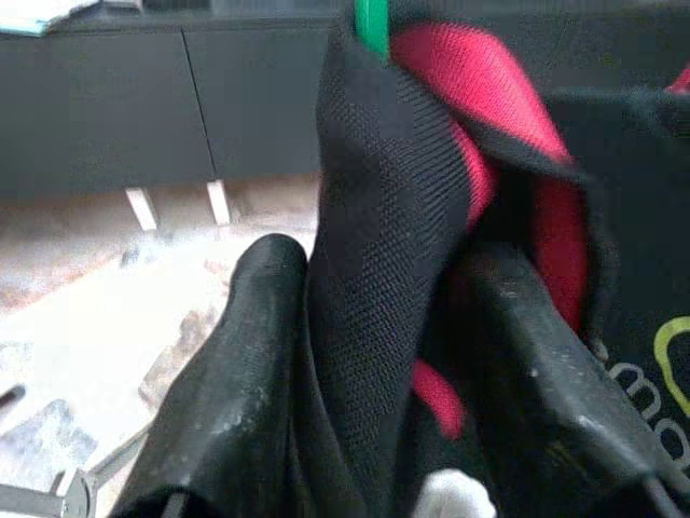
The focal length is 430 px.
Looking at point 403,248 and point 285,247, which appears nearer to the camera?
point 403,248

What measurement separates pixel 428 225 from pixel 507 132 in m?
0.019

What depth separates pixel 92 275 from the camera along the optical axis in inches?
38.67

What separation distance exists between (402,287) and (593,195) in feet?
0.114

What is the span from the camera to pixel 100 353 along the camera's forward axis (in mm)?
858

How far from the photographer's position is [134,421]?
0.772 metres

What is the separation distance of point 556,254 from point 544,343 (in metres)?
0.022

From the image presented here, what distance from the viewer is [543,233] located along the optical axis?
0.077m

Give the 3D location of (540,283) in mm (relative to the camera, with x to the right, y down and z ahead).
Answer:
(34, 4, 75)

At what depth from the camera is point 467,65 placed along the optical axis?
6.8cm

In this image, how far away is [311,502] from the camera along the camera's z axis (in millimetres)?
63

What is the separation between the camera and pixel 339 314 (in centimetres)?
6.8

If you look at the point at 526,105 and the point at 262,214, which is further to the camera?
the point at 262,214

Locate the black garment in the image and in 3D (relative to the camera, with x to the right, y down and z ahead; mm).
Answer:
(377,217), at (5, -7, 66)

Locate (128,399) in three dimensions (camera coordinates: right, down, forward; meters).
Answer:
(-0.404, 0.258, 0.796)

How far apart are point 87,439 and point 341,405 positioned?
34.07 inches

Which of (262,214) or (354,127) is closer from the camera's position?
(354,127)

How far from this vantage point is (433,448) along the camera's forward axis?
0.085 meters
